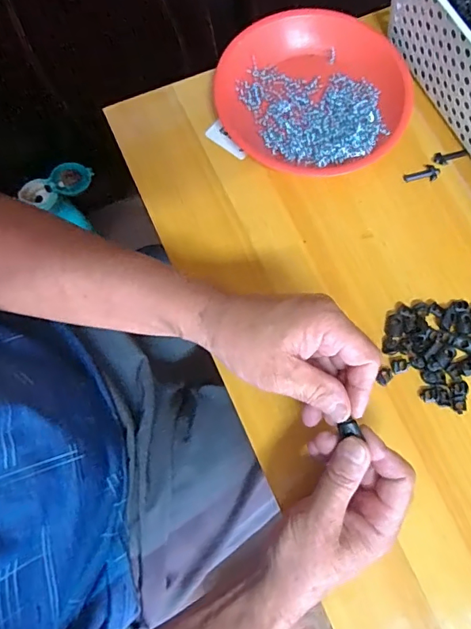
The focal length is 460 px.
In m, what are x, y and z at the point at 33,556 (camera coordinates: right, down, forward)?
(-0.116, 0.147, 0.323)

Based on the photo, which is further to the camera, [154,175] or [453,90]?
[154,175]

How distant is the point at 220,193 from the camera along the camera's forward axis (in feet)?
1.50

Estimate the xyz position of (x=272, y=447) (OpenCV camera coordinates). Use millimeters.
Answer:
(40, 110, 396)

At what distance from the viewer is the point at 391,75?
43.4 cm

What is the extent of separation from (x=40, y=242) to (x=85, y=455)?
15.9 centimetres

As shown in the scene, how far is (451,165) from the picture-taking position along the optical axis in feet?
1.39

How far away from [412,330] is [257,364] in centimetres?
17.0

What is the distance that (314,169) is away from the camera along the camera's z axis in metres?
0.42

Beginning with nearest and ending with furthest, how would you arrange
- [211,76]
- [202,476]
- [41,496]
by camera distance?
[41,496]
[202,476]
[211,76]

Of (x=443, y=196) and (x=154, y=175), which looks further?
(x=154, y=175)

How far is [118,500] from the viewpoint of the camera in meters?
0.41

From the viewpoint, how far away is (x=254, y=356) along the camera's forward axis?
299 millimetres

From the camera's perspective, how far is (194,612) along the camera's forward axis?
1.142 ft

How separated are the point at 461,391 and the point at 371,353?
0.446ft

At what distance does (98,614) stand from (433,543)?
0.917ft

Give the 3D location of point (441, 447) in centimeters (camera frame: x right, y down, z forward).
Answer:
(18.2, 11.2, 37.3)

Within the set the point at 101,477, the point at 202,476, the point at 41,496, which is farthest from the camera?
the point at 202,476

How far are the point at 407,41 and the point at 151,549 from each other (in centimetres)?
53.7

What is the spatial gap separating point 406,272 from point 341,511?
221 mm

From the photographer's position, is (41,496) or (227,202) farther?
(227,202)

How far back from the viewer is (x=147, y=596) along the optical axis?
43.7 cm

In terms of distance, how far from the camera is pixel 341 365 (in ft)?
1.07
